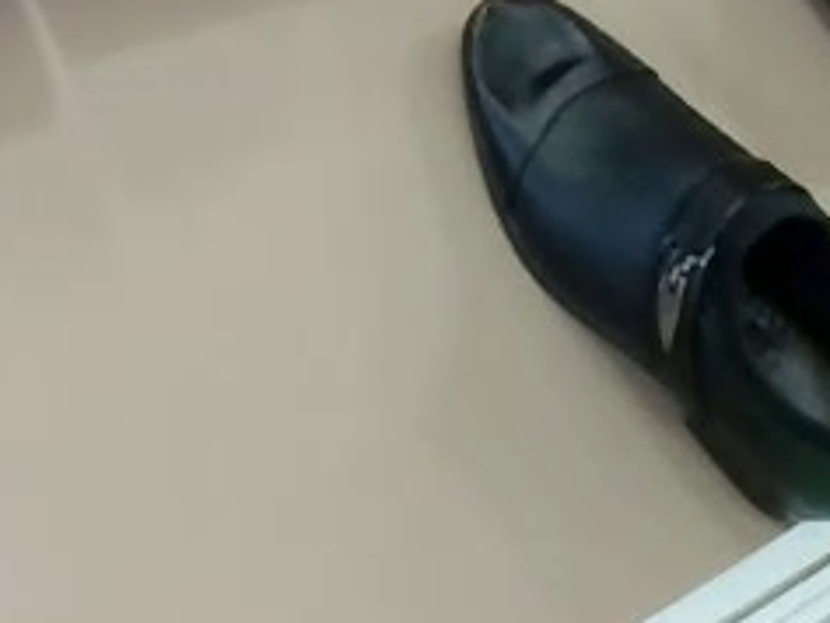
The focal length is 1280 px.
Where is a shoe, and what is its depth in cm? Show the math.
Position in the image: (681, 243)
Edge pixels: (600, 330), (768, 166)
Size in the image = √((768 - 600)² + (330 - 166)²) = 235 px
Actual size ≈ 9.6 cm
Depth = focal length × actual size / size in the image = 1280 × 9.6 / 235 = 52.3 cm
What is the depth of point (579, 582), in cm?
52.1
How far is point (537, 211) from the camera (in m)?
0.531
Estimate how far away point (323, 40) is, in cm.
55.0
